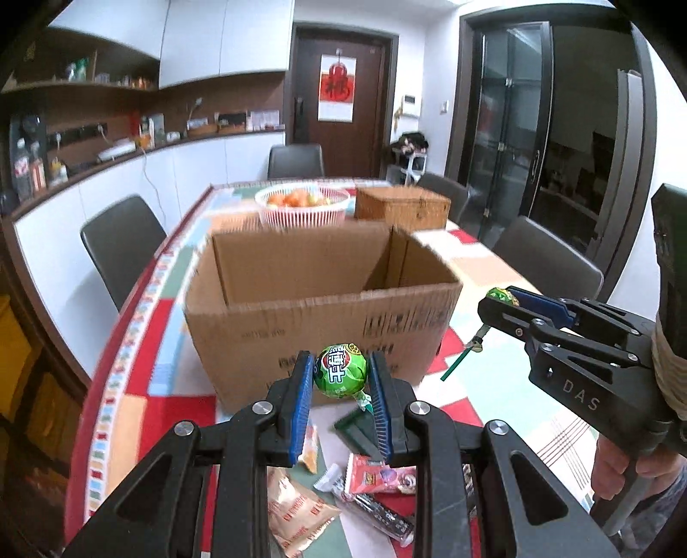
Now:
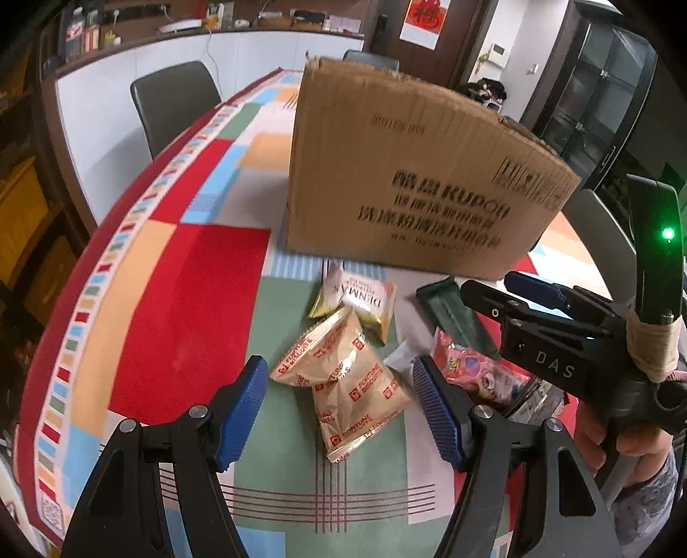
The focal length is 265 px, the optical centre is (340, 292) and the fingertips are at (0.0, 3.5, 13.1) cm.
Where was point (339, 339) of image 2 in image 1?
[270, 484]
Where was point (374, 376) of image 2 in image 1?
[300, 503]
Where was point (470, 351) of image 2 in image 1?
[384, 464]
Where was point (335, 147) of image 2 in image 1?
[227, 357]
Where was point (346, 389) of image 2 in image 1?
[281, 514]
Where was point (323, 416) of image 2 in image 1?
[273, 530]
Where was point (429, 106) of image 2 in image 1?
[279, 314]
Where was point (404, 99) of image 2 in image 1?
[258, 317]
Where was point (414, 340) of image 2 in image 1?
[339, 464]
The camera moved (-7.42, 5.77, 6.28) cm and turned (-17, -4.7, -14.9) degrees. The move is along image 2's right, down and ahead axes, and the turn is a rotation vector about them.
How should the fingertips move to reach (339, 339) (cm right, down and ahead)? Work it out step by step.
Match in image 1: (270, 484)
Lens distortion: too large to triangulate
Estimated depth ≈ 15.4 cm
Right of the camera = (x − centre x) × depth ÷ focal length = (339 − 340) × 15.4 ÷ 265 = -0.1 cm
Down from the camera = (y − centre y) × depth ÷ focal length = (339 − 292) × 15.4 ÷ 265 = 2.7 cm
Offset = (right, down, depth) − fingertips = (-0.1, 2.7, 15.4) − (0.0, 3.5, 13.1) = (-0.1, -0.8, 2.3) cm
Between the fingers? no
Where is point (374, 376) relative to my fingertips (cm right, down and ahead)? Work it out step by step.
Match in image 1: (300, 503)
Lens distortion: too large to triangulate
Estimated depth ≈ 14.7 cm
Right of the camera ≈ 2.0 cm
Down from the camera ≈ 4.9 cm
Offset = (right, down, depth) − fingertips = (2.0, 4.9, 14.7) − (0.0, 3.5, 13.1) = (2.0, 1.4, 1.6) cm
Between the fingers? maybe
